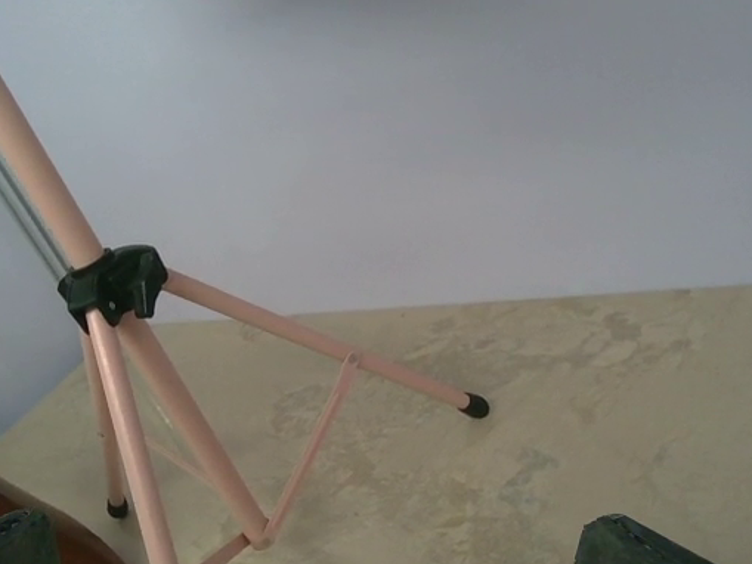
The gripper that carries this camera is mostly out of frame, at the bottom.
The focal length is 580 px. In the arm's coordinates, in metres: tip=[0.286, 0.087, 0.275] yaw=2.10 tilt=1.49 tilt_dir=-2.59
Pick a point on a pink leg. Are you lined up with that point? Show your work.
Pink leg: pixel (151, 513)
Going straight down, the gripper lands: below the picture
Gap right in the picture ~ -0.124 m
Gap up in the picture ~ 0.134 m
Picture right, in the arm's axes = (cos(yaw), sin(yaw)) = (cos(2.10), sin(2.10)) = (-0.505, 0.863)
Picture up, in the arm's axes = (-sin(yaw), cos(yaw)) = (-0.863, -0.505)
Move = gap right * picture right + gap up * picture up = -0.124 * (-0.505, 0.863) + 0.134 * (-0.863, -0.505) = (-0.053, -0.175) m
Target = tip + move = (0.286, 0.087) + (-0.053, -0.175) = (0.233, -0.088) m
Length of the move = sqrt((-0.053)**2 + (-0.175)**2) = 0.183 m
Lined up (within 0.02 m)? 0.183 >= 0.02, so no
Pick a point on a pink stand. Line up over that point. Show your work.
Pink stand: pixel (213, 465)
Going straight down, the gripper lands: below the picture
Gap right in the picture ~ -0.128 m
Gap up in the picture ~ 0.219 m
Picture right, in the arm's axes = (cos(yaw), sin(yaw)) = (cos(2.10), sin(2.10)) = (-0.505, 0.863)
Picture up, in the arm's axes = (-sin(yaw), cos(yaw)) = (-0.863, -0.505)
Move = gap right * picture right + gap up * picture up = -0.128 * (-0.505, 0.863) + 0.219 * (-0.863, -0.505) = (-0.124, -0.221) m
Target = tip + move = (0.286, 0.087) + (-0.124, -0.221) = (0.162, -0.134) m
Length of the move = sqrt((-0.124)**2 + (-0.221)**2) = 0.253 m
Lined up to begin with (within 0.02 m)? 0.253 >= 0.02, so no
